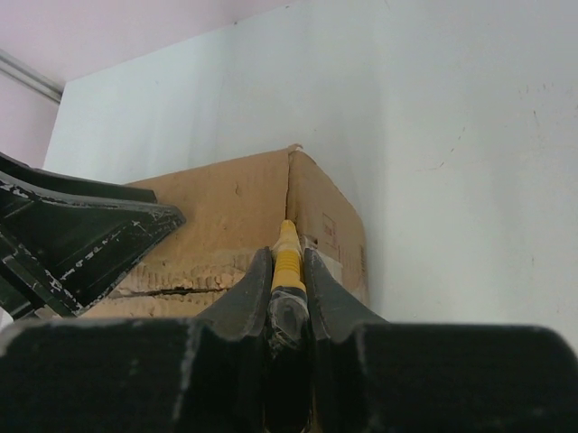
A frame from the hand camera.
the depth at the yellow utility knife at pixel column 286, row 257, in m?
0.128 meters
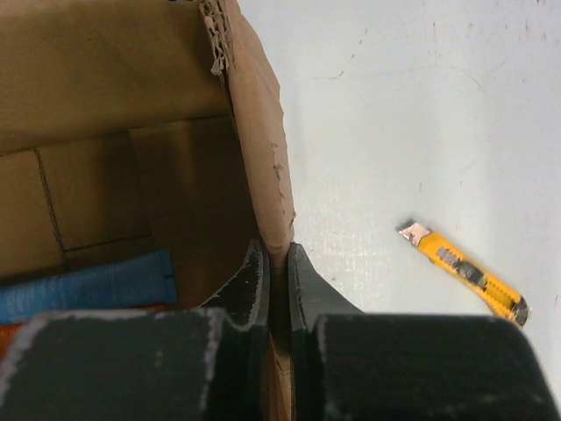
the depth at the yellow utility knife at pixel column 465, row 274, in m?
0.321 meters
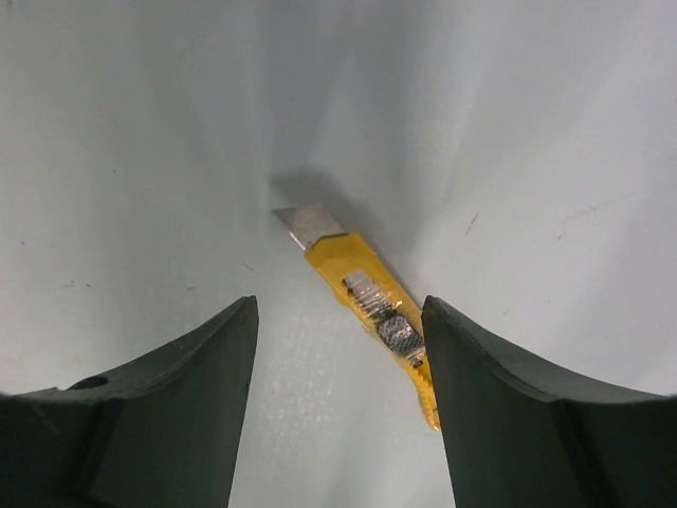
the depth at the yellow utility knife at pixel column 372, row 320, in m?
0.168 meters
